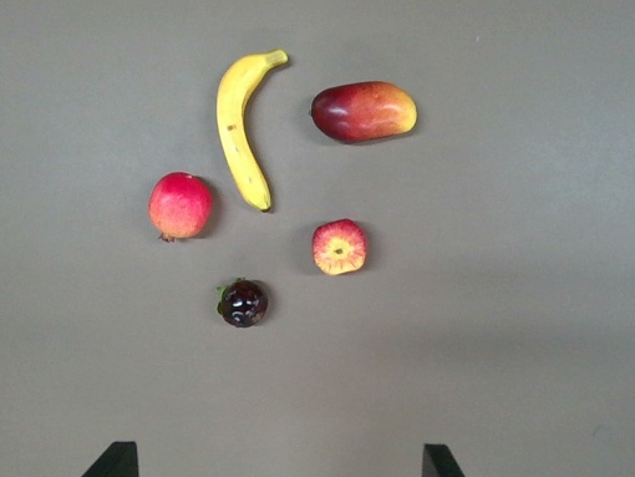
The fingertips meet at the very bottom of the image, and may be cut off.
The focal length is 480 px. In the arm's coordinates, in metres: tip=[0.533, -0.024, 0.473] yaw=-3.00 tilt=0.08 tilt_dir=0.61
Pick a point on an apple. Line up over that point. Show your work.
Apple: at (338, 247)
Where the gripper would land: (329, 288)
Offset right in the image ≈ 0.014 m
Offset up in the image ≈ 0.057 m
Image right, in the arm's axes = (cos(yaw), sin(yaw)) = (cos(-3.00), sin(-3.00)) = (-0.990, -0.141)
Image up, in the arm's axes = (-sin(yaw), cos(yaw)) = (0.141, -0.990)
Move = offset right × image right + offset up × image up = 0.014 × (-0.990, -0.141) + 0.057 × (0.141, -0.990) = (-0.006, -0.058) m
New position = tip + move = (0.533, -0.024) + (-0.006, -0.058) = (0.527, -0.082) m
Distance to move = √((-0.006)² + (-0.058)²) = 0.058 m
Lined up to begin with (within 0.02 m)? 0.058 ≥ 0.02, so no
